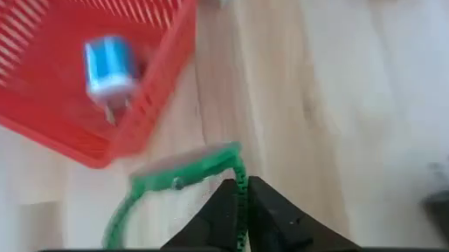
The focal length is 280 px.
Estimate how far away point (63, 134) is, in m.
0.16
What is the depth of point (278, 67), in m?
0.19
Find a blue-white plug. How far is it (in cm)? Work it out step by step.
Position in the image: (107, 66)
Edges: (109, 35), (115, 122)
Apparent size = sqrt((115 - 109)^2 + (122 - 35)^2) = 87 px
Real size: about 5.4 cm
Distance from the camera = focal length * real size / apparent size = 280 * 5.4 / 87 = 17.4 cm
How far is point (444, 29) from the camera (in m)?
0.17
